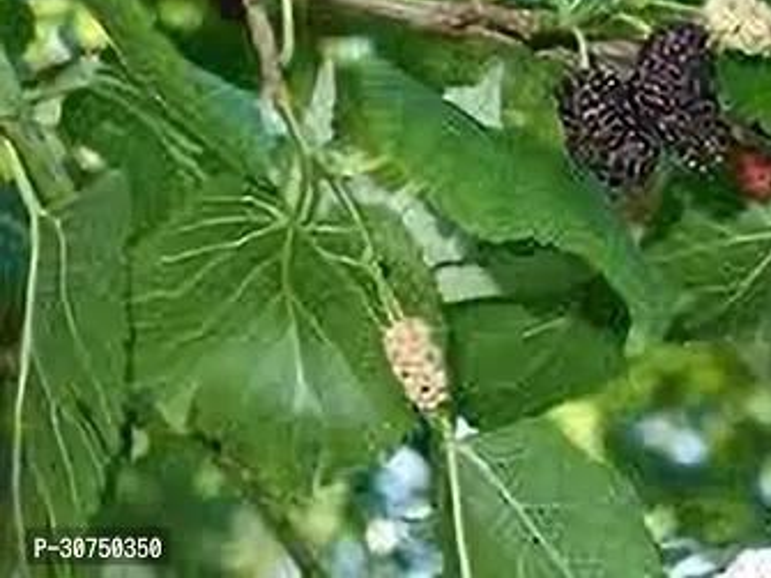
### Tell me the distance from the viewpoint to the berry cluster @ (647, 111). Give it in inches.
The berry cluster @ (647, 111) sits about 27.6 inches away.

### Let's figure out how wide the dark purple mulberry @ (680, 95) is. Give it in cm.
About 1.3 centimeters across.

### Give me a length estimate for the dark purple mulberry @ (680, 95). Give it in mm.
I'd say 22 millimeters.

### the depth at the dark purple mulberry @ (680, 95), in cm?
70.7 centimeters.

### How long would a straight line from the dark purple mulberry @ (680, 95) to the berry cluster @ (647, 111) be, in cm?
Around 0.8 centimeters.

